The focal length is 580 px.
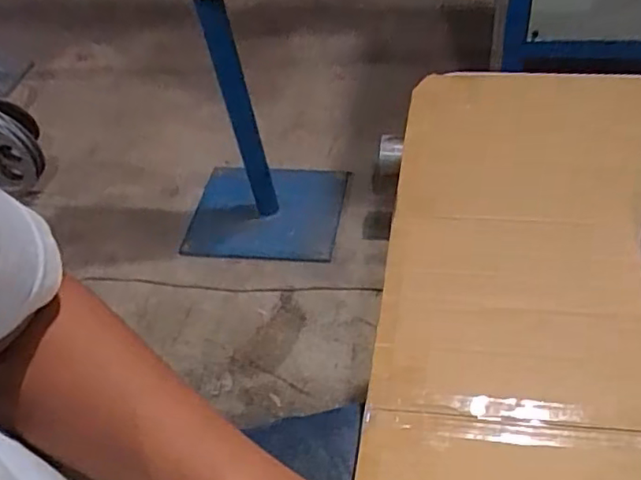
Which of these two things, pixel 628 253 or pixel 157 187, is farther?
pixel 157 187

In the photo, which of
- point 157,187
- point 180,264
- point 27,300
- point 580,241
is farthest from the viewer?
point 157,187

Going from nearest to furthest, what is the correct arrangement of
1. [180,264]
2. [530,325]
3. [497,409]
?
[497,409], [530,325], [180,264]

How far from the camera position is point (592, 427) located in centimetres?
51.8

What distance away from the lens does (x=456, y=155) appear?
812 mm

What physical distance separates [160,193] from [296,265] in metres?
0.567

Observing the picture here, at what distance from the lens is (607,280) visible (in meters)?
0.631

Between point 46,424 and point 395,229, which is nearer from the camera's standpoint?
point 46,424

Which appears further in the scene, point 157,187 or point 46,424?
point 157,187

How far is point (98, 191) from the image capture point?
2.002 meters

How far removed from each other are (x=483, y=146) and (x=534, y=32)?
841mm

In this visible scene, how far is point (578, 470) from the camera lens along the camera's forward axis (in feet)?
1.606

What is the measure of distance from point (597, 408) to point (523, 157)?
1.239 feet

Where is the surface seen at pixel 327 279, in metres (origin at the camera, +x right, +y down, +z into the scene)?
(0.023, 0.112, 1.632)

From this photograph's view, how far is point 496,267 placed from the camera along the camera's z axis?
66.1cm

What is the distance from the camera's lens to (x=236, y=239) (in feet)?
5.798

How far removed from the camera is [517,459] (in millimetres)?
508

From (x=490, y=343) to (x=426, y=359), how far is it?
0.073m

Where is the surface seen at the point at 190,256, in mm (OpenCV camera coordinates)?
(-374, 53, 1763)

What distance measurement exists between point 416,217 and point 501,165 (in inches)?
5.99

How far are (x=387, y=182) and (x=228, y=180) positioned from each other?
50.6 centimetres

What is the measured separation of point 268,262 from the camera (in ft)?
5.535

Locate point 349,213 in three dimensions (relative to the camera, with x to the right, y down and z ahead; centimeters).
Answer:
(9.3, -7.7, 179.7)
